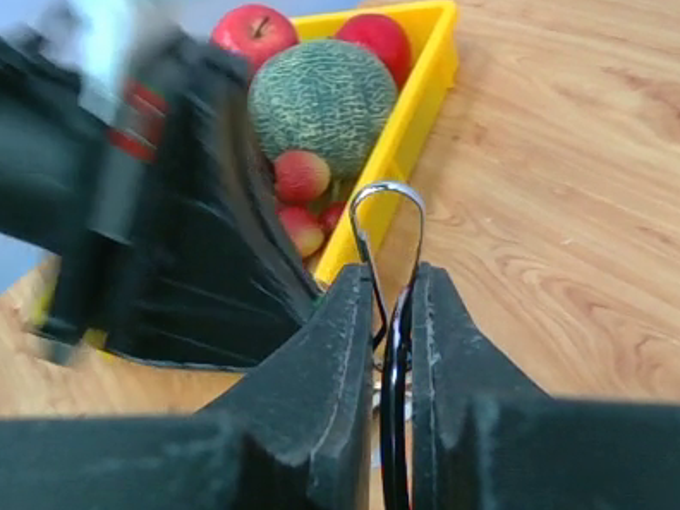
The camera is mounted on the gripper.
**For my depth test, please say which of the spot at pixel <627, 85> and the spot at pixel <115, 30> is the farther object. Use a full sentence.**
Checking the spot at pixel <627, 85> against the spot at pixel <115, 30>, the farther from the camera turns out to be the spot at pixel <627, 85>.

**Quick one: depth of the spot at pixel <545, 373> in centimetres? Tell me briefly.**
The depth of the spot at pixel <545, 373> is 43.9 centimetres.

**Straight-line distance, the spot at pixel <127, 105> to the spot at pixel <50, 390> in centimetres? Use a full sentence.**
The spot at pixel <127, 105> and the spot at pixel <50, 390> are 46.4 centimetres apart.

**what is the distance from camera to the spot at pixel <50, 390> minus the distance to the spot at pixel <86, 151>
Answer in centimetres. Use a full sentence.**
The spot at pixel <50, 390> sits deeper in the scene than the spot at pixel <86, 151>, by 39.4 centimetres.

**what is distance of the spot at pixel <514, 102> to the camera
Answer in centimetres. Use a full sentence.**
Looking through the camera, the spot at pixel <514, 102> is about 60.6 centimetres away.

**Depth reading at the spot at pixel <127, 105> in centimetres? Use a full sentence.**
Measured from the camera, the spot at pixel <127, 105> is 20.2 centimetres away.

